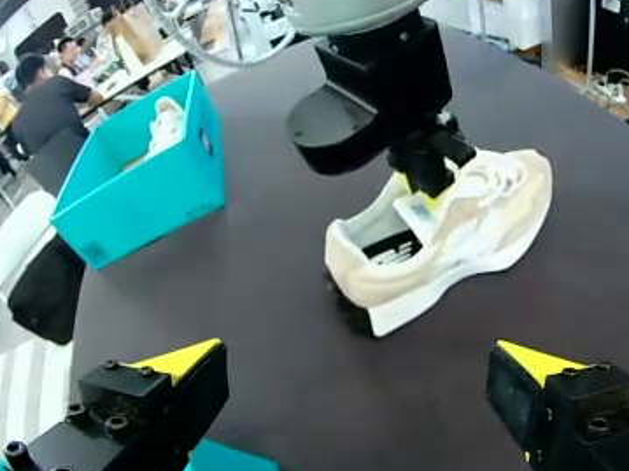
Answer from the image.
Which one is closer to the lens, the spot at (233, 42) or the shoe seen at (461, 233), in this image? the shoe seen at (461, 233)
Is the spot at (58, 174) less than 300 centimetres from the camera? yes
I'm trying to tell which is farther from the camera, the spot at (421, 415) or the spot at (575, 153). the spot at (575, 153)
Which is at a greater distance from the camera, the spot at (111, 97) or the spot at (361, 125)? the spot at (111, 97)
